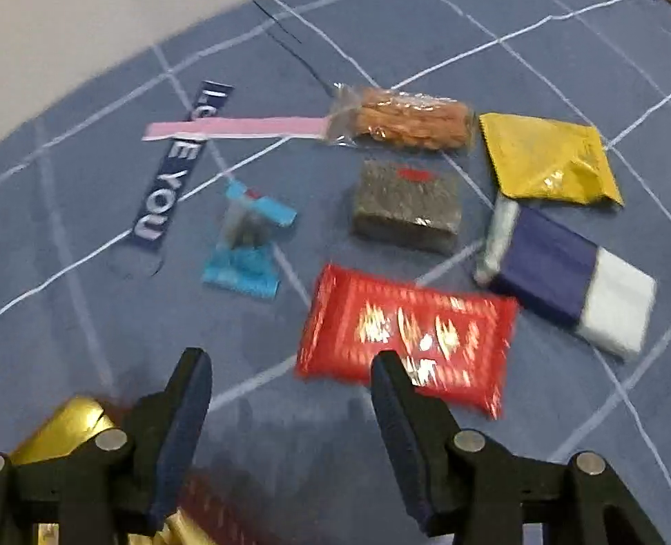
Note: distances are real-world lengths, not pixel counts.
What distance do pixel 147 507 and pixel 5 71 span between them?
0.367 metres

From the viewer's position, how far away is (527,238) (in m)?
0.224

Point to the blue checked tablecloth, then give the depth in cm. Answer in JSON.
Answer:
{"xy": [435, 45], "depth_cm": 30.1}

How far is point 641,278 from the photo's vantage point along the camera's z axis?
8.34 inches

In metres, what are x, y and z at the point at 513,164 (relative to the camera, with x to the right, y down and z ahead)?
(0.112, -0.065, 0.241)

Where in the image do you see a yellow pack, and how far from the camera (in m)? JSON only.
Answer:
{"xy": [546, 159], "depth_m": 0.235}

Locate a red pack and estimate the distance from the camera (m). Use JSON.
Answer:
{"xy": [408, 335], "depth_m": 0.209}

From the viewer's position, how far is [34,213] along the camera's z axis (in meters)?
0.259

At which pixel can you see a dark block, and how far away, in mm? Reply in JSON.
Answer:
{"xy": [406, 207], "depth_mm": 222}

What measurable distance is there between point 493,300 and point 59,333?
259 millimetres

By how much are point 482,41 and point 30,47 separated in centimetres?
38.0

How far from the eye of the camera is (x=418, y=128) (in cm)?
25.1

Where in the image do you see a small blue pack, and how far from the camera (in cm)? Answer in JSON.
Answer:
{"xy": [249, 245], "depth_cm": 22.4}

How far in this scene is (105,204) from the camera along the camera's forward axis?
0.259 meters

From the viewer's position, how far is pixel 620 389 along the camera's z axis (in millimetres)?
204

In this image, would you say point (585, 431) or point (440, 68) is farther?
point (440, 68)

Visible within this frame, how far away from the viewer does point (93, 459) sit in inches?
2.58

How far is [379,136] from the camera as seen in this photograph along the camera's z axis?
0.832 ft

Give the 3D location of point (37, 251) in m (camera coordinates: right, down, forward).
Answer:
(-0.211, -0.012, 0.248)

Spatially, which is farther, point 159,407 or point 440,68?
point 440,68

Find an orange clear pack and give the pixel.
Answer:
(401, 117)

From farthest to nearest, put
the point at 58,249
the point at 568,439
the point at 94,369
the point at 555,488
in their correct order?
the point at 58,249 > the point at 94,369 > the point at 568,439 > the point at 555,488

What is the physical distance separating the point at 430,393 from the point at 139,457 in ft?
0.515
